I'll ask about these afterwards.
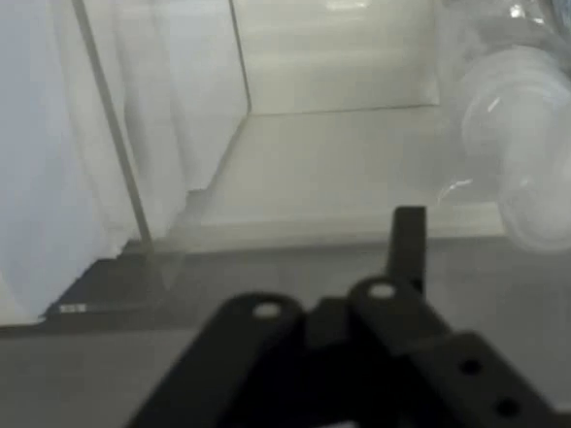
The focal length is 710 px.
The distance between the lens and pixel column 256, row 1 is 0.338 meters.
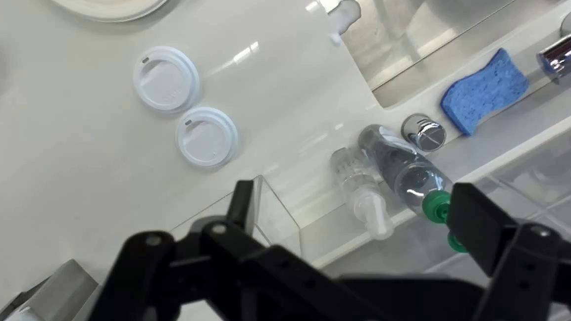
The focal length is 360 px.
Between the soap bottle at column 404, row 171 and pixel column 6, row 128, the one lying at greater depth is pixel column 6, row 128.
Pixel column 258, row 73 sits 0.509 meters from the camera.
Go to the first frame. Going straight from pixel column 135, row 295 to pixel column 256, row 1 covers 0.157 meters.
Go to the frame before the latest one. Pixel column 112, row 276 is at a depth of 0.245 meters.
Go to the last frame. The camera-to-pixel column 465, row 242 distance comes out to 0.147 meters.
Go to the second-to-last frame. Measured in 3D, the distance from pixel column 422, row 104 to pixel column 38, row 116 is 0.208 meters.
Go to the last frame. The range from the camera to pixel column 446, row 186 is 0.357 meters.
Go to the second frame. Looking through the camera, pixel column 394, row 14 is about 0.645 meters away.
